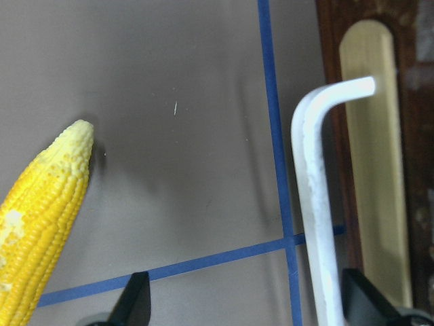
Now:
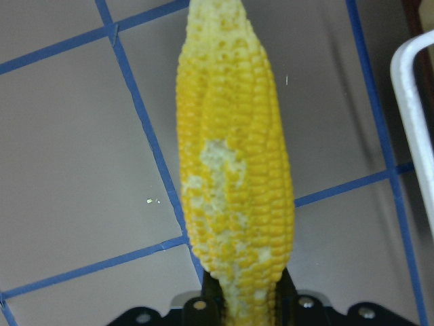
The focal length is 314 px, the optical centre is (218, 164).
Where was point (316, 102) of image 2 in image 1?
[210, 144]
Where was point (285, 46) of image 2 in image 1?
[180, 66]
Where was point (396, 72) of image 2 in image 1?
[297, 131]
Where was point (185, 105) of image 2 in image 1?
moved
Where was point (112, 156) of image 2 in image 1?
out of view
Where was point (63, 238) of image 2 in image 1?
out of view
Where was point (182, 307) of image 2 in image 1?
on the gripper
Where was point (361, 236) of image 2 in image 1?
[245, 316]
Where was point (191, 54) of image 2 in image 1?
moved
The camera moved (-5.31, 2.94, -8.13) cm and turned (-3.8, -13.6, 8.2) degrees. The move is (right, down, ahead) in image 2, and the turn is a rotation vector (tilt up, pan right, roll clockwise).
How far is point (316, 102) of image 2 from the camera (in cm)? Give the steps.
Same point in image 1: (210, 144)
Lens distortion: small
With the camera's turn undone = (210, 144) rotated by (3.8, 13.6, -8.2) degrees = (281, 118)
Shift in x = 281 - 316 = -35 px
Pixels from centre = 281 - 218 = 63 px
Depth = (focal length * move right - pixels from centre * move ahead) / shift = (314 * (-5.31) - 63 * (-8.13)) / (-35) = (-1667.34 - (-512.19)) / (-35) = -1155.15 / (-35) = 33.0 cm
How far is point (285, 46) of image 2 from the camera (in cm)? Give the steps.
Same point in image 1: (180, 66)
Lens distortion: small
With the camera's turn undone = (180, 66) rotated by (3.8, 13.6, -8.2) degrees = (239, 44)
Shift in x = 239 - 285 = -46 px
Pixels from centre = 239 - 218 = 21 px
Depth = (focal length * move right - pixels from centre * move ahead) / shift = (314 * (-5.31) - 21 * (-8.13)) / (-46) = (-1667.34 - (-170.73)) / (-46) = -1496.61 / (-46) = 32.5 cm
